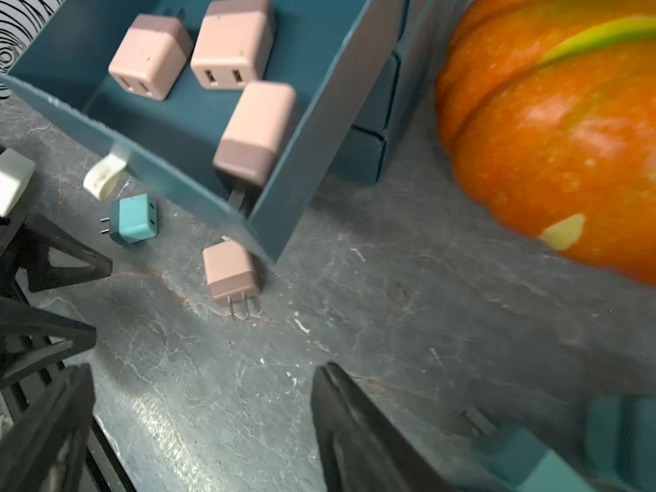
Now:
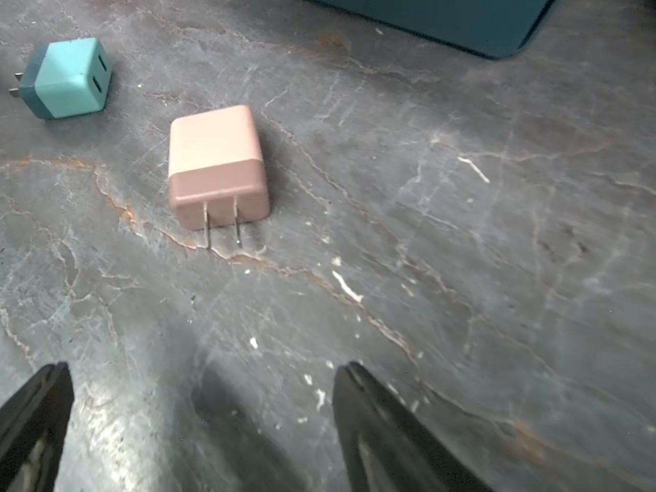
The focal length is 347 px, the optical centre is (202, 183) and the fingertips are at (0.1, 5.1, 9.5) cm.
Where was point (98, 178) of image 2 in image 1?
[165, 280]
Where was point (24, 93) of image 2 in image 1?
[113, 237]
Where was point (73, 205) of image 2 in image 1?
[154, 299]
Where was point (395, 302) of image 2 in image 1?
[324, 331]
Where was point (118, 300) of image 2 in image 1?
[192, 350]
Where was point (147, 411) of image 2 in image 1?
[218, 402]
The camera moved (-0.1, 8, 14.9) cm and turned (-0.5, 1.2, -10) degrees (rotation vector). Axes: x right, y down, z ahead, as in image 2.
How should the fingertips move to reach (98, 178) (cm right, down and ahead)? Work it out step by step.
Match in image 1: (165, 280)
Lens distortion: small, but non-square pixels can throw off triangulation
Depth ≈ 19.1 cm
Right of the camera = (x - centre x) × depth / focal length = (98 - 202) × 19.1 / 347 = -5.7 cm
Down from the camera = (y - centre y) × depth / focal length = (178 - 183) × 19.1 / 347 = -0.3 cm
From the fingertips = (right, down, depth) - fingertips = (-5.7, -0.3, 19.1) - (0.1, 5.1, 9.5) = (-5.8, -5.4, 9.6) cm
Between the fingers? no
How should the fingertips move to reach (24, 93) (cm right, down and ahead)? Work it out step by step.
Match in image 1: (113, 237)
Lens distortion: small, but non-square pixels can throw off triangulation
Depth ≈ 20.4 cm
Right of the camera ≈ -10.5 cm
Down from the camera ≈ -5.0 cm
From the fingertips = (right, down, depth) - fingertips = (-10.5, -5.0, 20.4) - (0.1, 5.1, 9.5) = (-10.6, -10.1, 10.9) cm
Between the fingers? no
